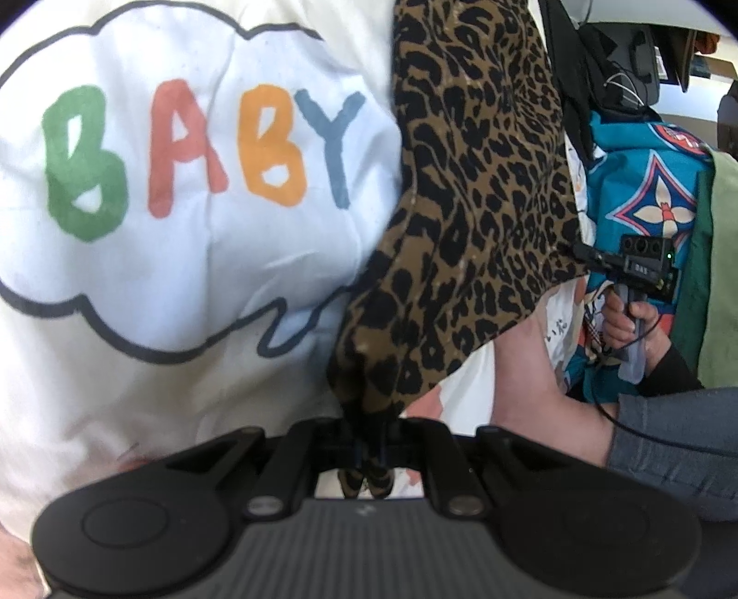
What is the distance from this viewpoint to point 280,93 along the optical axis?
95 mm

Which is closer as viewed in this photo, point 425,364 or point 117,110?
point 117,110

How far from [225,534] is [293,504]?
0.052 feet

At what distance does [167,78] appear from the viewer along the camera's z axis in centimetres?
6.8

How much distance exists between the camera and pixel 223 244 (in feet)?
0.293

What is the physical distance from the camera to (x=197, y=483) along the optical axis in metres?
0.061

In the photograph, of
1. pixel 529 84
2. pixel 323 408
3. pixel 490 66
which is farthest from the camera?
pixel 529 84

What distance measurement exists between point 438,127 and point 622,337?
398mm

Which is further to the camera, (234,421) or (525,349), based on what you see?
(525,349)

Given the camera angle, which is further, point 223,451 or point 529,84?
point 529,84

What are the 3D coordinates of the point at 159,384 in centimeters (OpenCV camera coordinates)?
(-5.7, 1.7, 8.2)

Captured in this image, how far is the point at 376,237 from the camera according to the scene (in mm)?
132

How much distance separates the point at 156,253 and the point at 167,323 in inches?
0.75

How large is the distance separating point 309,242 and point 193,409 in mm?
66

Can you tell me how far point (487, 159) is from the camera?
19.6 cm

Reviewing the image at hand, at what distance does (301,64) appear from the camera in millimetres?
97

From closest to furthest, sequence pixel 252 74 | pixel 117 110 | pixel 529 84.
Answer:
pixel 117 110 → pixel 252 74 → pixel 529 84

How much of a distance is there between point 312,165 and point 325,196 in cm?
1.2

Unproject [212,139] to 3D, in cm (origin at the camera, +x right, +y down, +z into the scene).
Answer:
(-4.5, -5.5, 8.3)

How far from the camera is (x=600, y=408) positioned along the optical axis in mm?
247

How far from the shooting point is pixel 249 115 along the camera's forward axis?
0.090 m

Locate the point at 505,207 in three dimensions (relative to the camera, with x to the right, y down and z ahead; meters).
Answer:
(0.098, -0.081, 0.211)

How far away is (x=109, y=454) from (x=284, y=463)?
57mm
